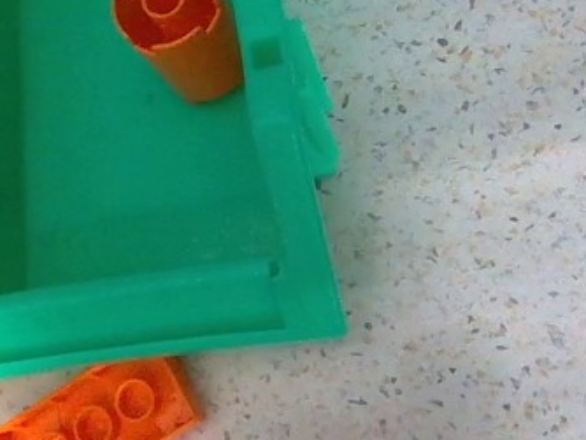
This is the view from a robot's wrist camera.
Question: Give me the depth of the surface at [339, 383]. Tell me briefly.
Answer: The range from the camera to the surface at [339, 383] is 204 millimetres.

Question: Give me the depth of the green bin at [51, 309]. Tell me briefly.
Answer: The range from the camera to the green bin at [51, 309] is 181 millimetres.

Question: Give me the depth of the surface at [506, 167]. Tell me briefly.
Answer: The range from the camera to the surface at [506, 167] is 207 millimetres.

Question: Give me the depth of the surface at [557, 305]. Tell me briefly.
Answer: The range from the camera to the surface at [557, 305] is 196 millimetres.

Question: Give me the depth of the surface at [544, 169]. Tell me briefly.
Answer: The range from the camera to the surface at [544, 169] is 205 millimetres.

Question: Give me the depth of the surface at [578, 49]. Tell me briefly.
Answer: The range from the camera to the surface at [578, 49] is 210 millimetres.

